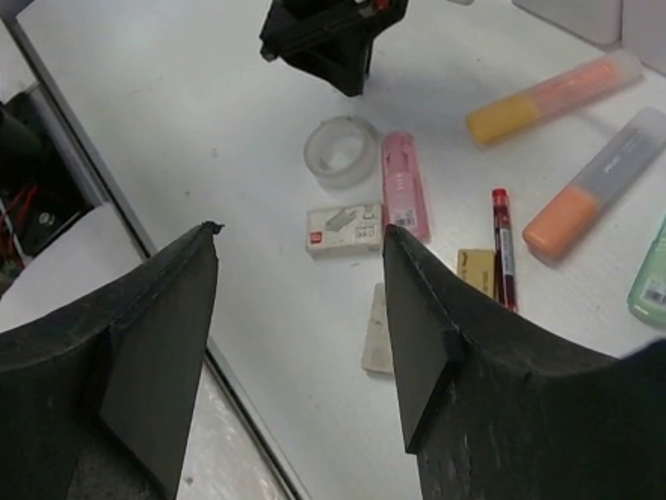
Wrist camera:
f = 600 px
- How far would my fingertips travel in a straight line to get to the green highlighter at (662, 292) in cm?
- about 25.3 centimeters
- how far sideways is the red pen from the tool tip
Answer in cm.
- right: 11.9 centimeters
- Left or right: where is the orange-tipped highlighter at (638, 144) relative to the jaws?
- right
- In gripper-forward terms, how far away is the orange-tipped highlighter at (638, 144) from the tips in cm?
- about 15.8 centimeters
- how much further does the gripper need to advance to be level with the red pen
Answer in cm.
- about 14.5 centimeters
